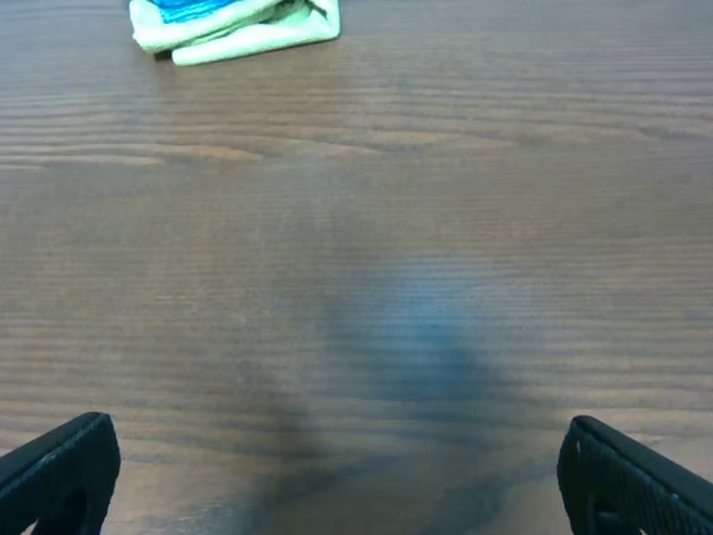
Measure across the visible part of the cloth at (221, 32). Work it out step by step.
Real size: about 15.0 cm
Opposite edges: (134, 32), (337, 32)
Apparent size = 337 - 134 = 203 px
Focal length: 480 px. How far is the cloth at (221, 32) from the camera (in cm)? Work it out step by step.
Depth = focal length * real size / apparent size = 480 * 15.0 / 203 = 35.5 cm
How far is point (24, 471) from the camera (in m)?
0.070
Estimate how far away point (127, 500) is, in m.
0.190
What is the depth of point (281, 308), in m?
0.239
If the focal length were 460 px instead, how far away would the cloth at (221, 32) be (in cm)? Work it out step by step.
Depth = focal length * real size / apparent size = 460 * 15.0 / 203 = 34.0 cm
